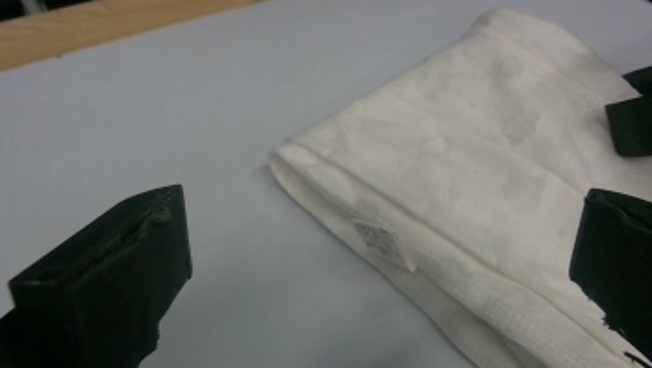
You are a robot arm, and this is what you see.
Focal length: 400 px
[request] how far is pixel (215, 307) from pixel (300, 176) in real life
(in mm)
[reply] approx. 61 millimeters
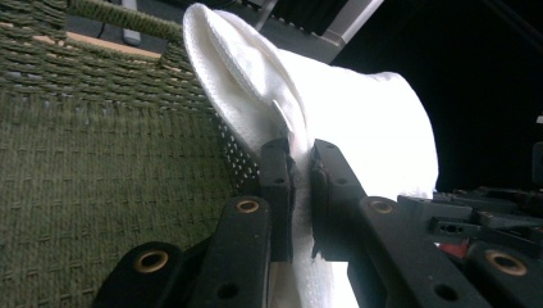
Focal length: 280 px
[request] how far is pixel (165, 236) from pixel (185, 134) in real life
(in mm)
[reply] approx. 129 millimeters
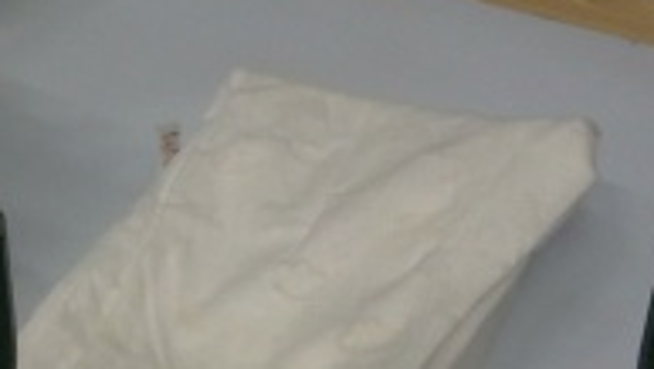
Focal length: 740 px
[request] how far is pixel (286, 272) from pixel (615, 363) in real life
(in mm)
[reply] approx. 109 millimeters
